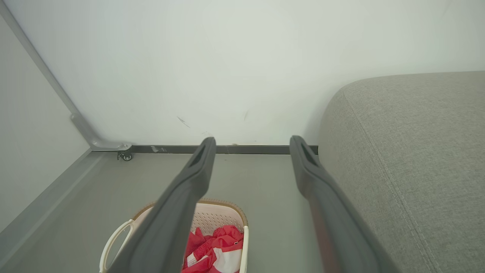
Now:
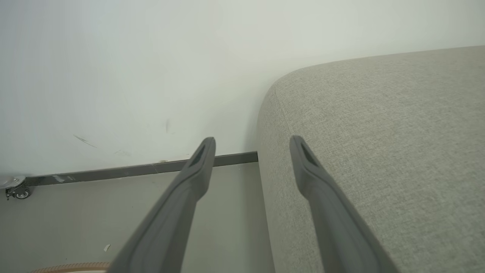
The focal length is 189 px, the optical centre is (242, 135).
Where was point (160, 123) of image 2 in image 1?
[241, 113]
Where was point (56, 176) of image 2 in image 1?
[153, 146]
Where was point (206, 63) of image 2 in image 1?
[288, 70]
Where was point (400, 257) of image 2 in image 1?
[425, 173]
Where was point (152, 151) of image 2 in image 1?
[229, 135]
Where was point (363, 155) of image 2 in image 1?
[409, 130]
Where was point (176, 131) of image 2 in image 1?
[251, 121]
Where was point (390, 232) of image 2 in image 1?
[420, 164]
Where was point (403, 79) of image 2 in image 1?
[446, 89]
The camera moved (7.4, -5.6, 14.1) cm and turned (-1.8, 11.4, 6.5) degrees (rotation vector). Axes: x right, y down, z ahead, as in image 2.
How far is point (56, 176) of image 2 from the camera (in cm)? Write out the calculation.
Match in image 1: (153, 146)
Lens distortion: too large to triangulate
Depth ~ 61.4 cm
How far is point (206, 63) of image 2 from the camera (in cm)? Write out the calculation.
Match in image 1: (288, 70)
Lens distortion: small
Corrected for the turn = (288, 70) rotated by (1.8, -11.4, -6.5) degrees = (242, 62)
Disparity in x = 242 - 206 = 36 px
Pixels from centre = 242 - 242 = 0 px
Depth = (focal length * move right - pixels from centre * move ahead) / disparity = (189 * 7.4 - 0 * 14.1) / 36 = (1398.6 - 0) / 36 = 1398.6 / 36 = 38.8 cm
